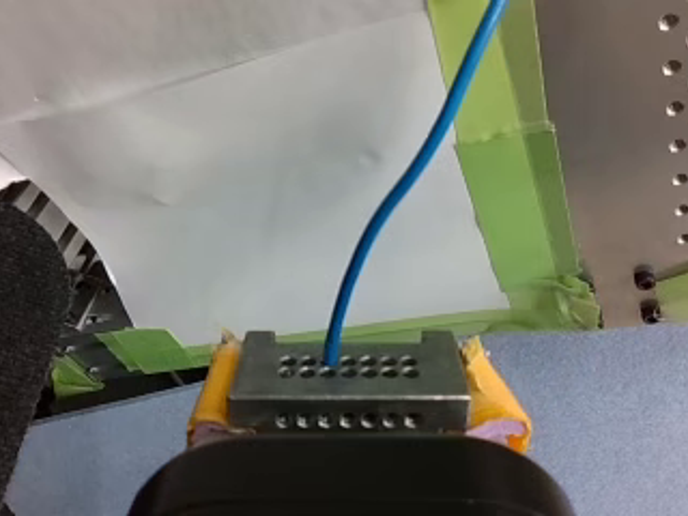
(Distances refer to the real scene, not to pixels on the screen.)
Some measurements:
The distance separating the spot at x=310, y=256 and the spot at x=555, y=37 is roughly 18.2 centimetres.
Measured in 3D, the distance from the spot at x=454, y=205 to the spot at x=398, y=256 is 5.2 centimetres.
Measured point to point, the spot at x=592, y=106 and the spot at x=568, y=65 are 2.3 centimetres apart.
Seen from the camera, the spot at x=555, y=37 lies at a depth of 25.8 centimetres.
